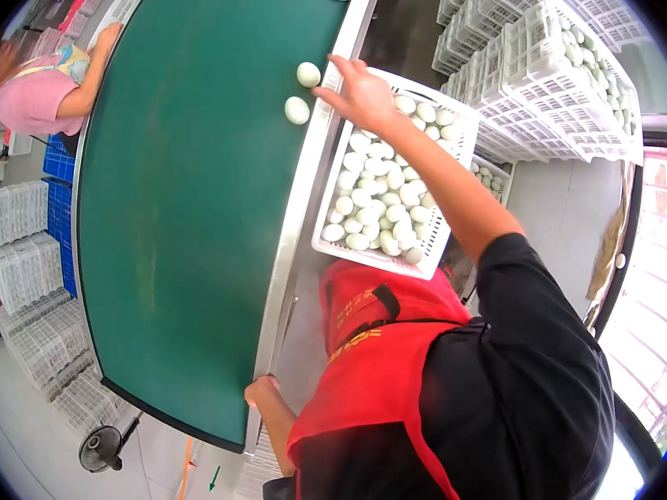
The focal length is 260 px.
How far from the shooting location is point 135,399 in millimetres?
639

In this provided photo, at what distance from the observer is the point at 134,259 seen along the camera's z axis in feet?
1.723

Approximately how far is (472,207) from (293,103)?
0.354 metres

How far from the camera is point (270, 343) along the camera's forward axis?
56.6 centimetres

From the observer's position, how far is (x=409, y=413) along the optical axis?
18.5 cm

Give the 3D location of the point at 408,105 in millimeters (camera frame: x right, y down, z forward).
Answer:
(199, -382, 577)

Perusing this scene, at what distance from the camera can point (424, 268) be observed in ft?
2.082

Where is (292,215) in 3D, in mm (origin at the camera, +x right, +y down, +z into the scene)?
(-79, -67, 490)

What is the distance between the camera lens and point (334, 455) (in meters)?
0.191

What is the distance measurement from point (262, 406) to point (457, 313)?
0.464 m

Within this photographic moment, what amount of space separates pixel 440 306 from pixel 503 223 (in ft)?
0.678

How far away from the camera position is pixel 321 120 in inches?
17.46

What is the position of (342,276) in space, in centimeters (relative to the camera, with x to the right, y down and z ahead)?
(2.5, 7.1, 68.1)

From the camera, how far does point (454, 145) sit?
0.629 m

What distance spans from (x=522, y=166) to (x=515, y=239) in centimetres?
106.3

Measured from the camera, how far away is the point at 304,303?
152.9 cm
